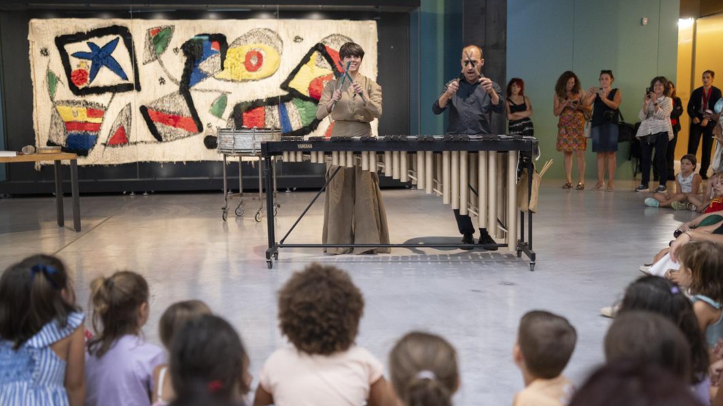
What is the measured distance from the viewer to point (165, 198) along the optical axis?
11.4m

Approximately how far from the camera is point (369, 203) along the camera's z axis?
6.82 m

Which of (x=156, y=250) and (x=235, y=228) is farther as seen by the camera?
(x=235, y=228)

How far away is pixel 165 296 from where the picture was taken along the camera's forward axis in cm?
534

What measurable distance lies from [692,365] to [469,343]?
5.45ft

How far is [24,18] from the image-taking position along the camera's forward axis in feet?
38.6

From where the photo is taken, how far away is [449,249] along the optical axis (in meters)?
7.00

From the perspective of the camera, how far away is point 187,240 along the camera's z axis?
25.0 feet

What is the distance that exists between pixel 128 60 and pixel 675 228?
8210 millimetres

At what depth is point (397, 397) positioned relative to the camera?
2106mm

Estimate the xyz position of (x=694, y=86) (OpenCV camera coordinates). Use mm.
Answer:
(6568, -2301, 15348)

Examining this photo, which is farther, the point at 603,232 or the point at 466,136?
the point at 603,232

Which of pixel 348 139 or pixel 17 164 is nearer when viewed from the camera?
pixel 348 139

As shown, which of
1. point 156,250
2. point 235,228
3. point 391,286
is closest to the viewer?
point 391,286

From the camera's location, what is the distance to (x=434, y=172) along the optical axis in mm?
6213

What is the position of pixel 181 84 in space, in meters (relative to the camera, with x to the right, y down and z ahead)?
(-2.77, -1.82, 11.93)

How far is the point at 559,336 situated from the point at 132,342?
4.81 ft

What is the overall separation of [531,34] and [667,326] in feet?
39.5

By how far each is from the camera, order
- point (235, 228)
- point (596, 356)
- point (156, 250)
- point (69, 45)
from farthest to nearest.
point (69, 45) → point (235, 228) → point (156, 250) → point (596, 356)

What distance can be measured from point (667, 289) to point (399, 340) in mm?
1135

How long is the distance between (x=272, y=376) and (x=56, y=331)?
0.75m

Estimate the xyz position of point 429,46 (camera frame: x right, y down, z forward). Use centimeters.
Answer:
(116, -266, 1320)

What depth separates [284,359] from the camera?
2452 millimetres
